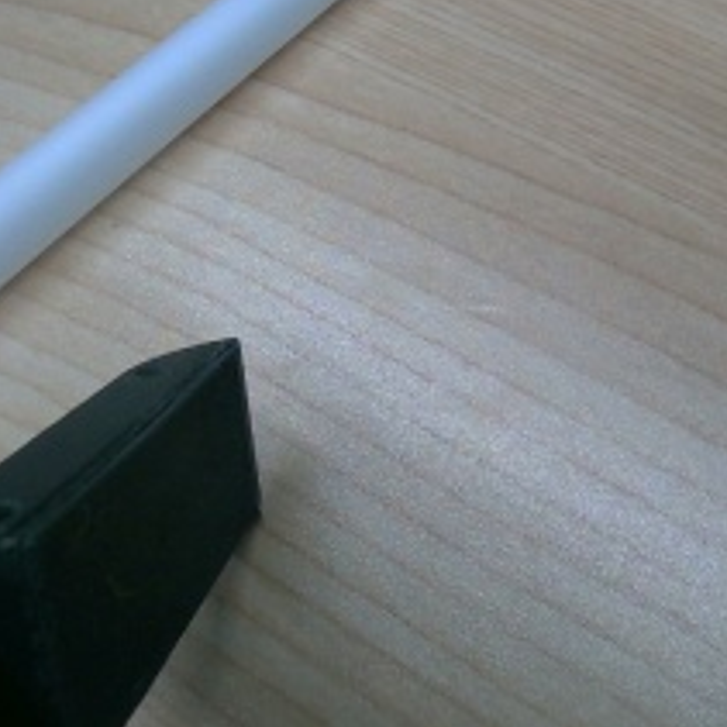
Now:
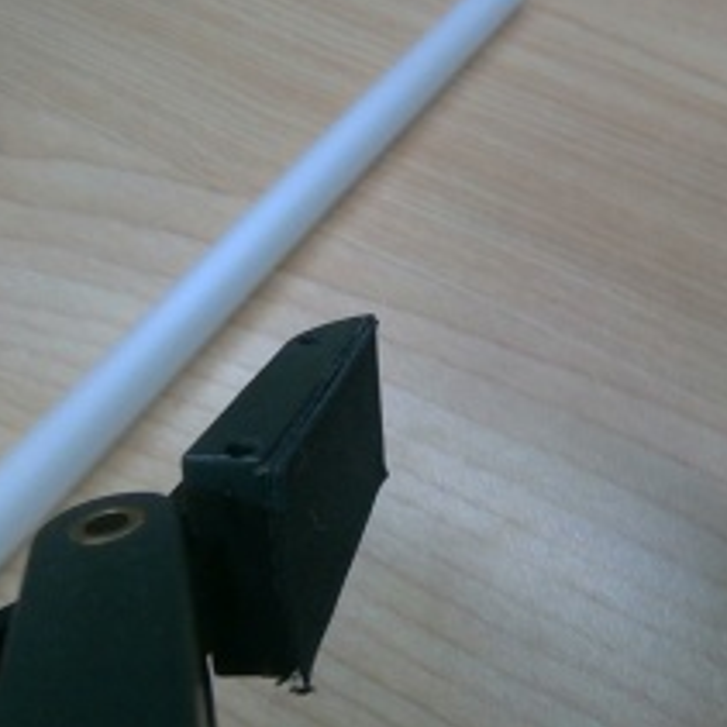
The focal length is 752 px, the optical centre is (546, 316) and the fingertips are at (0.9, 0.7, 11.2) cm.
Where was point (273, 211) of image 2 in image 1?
[226, 23]
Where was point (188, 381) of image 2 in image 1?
[130, 197]
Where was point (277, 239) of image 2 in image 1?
[236, 52]
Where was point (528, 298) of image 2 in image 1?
[561, 126]
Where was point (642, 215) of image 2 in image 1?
[710, 39]
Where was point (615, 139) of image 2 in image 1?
out of view
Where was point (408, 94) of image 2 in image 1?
out of view
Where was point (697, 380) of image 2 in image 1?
out of view
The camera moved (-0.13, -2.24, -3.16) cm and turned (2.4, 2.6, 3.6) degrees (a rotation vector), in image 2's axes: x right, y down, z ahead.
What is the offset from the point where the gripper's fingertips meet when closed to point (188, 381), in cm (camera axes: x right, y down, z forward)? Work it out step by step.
In image 1: (130, 197)
Lens distortion: small
With the camera's turn undone = (130, 197) rotated by (-2.4, -2.6, -3.6) degrees = (81, 254)
Shift in y = 254 − 381 = -127 px
Pixels from centre = 254 − 316 = -62 px
Depth = (focal length × move down − pixels from centre × move ahead) / shift = (752 × (-2.24) − (-62) × (-3.16)) / (-127) = (-1684.48 − 195.92) / (-127) = -1880.4 / (-127) = 14.8 cm
Right of the camera = (x − centre x) × depth / focal length = (188 − 546) × 14.8 / 752 = -7.0 cm
Down from the camera = (y − centre y) × depth / focal length = (381 − 316) × 14.8 / 752 = 1.3 cm
From the fingertips = (right, down, depth) − fingertips = (-7.0, 1.3, 14.8) − (0.9, 0.7, 11.2) = (-7.9, 0.6, 3.6) cm
Is that point where the fingertips would close? no
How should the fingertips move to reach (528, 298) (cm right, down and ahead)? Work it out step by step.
In image 1: (561, 126)
Lens distortion: small
With the camera's turn undone = (561, 126) rotated by (-2.4, -2.6, -3.6) degrees = (516, 160)
Shift in y = 160 − 298 = -138 px
Pixels from centre = 160 − 316 = -156 px
Depth = (focal length × move down − pixels from centre × move ahead) / shift = (752 × (-2.24) − (-156) × (-3.16)) / (-138) = (-1684.48 − 492.96) / (-138) = -2177.44 / (-138) = 15.8 cm
Right of the camera = (x − centre x) × depth / focal length = (528 − 546) × 15.8 / 752 = -0.4 cm
Down from the camera = (y − centre y) × depth / focal length = (298 − 316) × 15.8 / 752 = -0.4 cm
From the fingertips = (right, down, depth) − fingertips = (-0.4, -0.4, 15.8) − (0.9, 0.7, 11.2) = (-1.3, -1.1, 4.6) cm
Is that point where the fingertips would close? no
